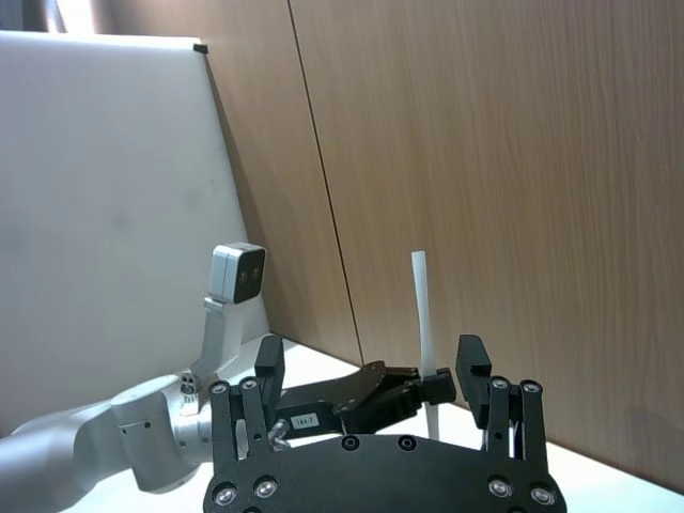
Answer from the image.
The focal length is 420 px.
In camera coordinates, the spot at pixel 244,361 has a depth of 0.905 metres.
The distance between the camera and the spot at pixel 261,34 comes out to 0.720 metres.
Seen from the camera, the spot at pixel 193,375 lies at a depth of 0.341 metres.
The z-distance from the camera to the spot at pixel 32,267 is 0.754 metres.
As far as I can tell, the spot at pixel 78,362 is 0.809 metres from the camera.
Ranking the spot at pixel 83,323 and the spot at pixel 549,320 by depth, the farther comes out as the spot at pixel 83,323.
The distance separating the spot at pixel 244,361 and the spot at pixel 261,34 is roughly 0.642 metres.
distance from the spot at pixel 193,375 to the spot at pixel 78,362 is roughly 0.622 metres
